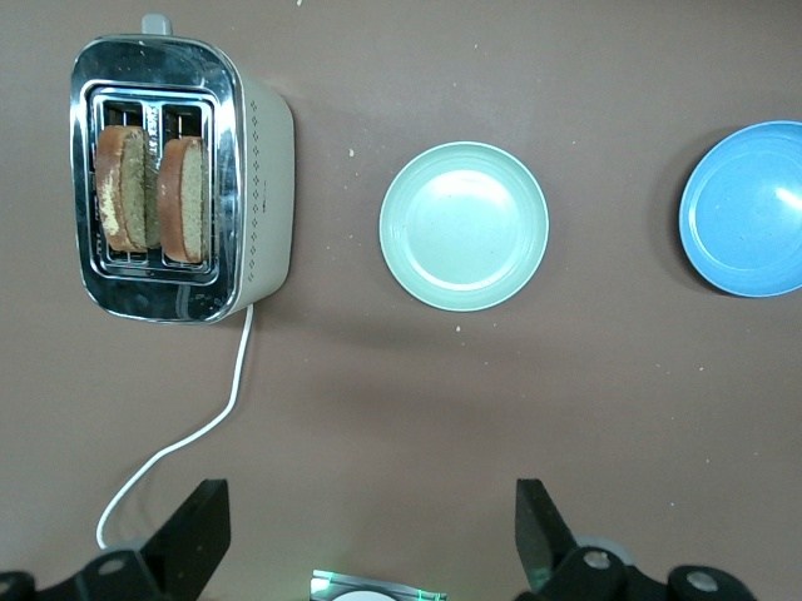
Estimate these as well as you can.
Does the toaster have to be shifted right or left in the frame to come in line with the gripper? Right
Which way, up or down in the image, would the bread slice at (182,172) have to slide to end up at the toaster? Up
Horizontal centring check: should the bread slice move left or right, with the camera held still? Right
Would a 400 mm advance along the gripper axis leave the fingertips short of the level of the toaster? No
